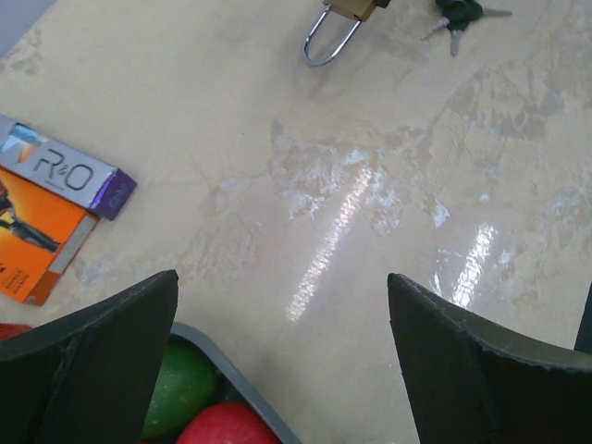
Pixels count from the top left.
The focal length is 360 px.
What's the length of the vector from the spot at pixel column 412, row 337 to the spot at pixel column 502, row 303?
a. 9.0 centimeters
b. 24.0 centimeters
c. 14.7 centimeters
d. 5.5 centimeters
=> b
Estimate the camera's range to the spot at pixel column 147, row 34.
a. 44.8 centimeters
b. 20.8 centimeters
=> a
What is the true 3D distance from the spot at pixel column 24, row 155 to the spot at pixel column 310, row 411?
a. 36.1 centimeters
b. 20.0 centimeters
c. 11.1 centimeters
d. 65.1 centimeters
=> a
